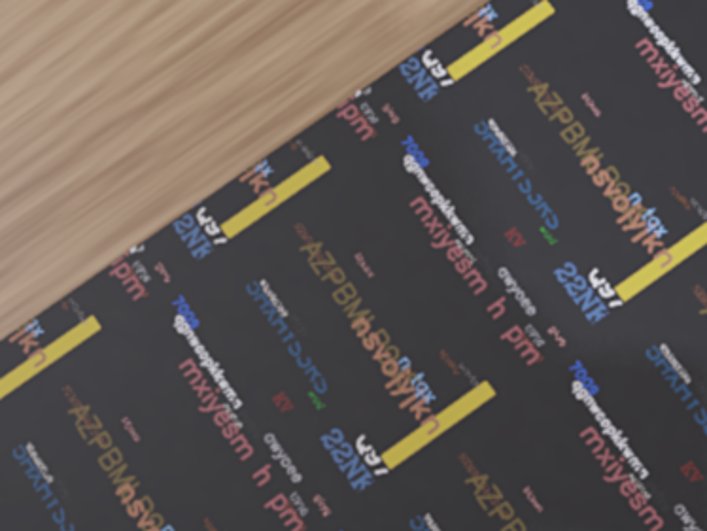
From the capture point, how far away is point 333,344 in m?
0.149

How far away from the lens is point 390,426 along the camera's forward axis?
14.5 centimetres

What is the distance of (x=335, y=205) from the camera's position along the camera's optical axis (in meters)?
0.154

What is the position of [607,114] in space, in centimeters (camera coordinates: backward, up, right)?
(-15.3, 2.8, 4.7)

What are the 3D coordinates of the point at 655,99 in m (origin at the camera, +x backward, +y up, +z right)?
(-0.153, 0.030, 0.055)

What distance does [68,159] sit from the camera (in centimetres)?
17.2

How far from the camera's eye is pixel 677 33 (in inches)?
6.11

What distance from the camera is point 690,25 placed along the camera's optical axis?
0.510 feet

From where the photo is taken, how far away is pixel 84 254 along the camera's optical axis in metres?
0.167

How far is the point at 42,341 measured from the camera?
0.154 meters
